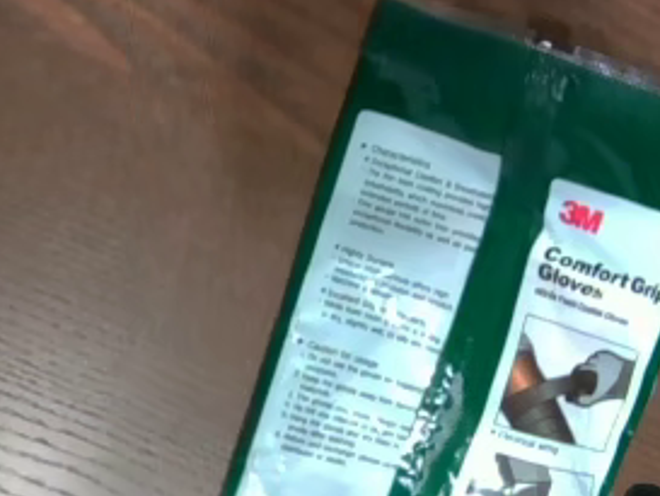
Q: Give me the depth of the point at (346,480). [cm] Just the number.
A: 26.6
Q: Find out if the point at (407,141) is farther than 40 cm from the camera
A: No
Q: Depth of the point at (95,97) from the viewer (cm)? Just the number.
A: 25.7
Q: dist the point at (199,107) to the point at (197,209) (cm)? Just the number.
A: 3.4
Q: If you measured straight from the point at (257,170) to the point at (346,480) with a ruler, what would you get (cm)? Just the number.
A: 10.9
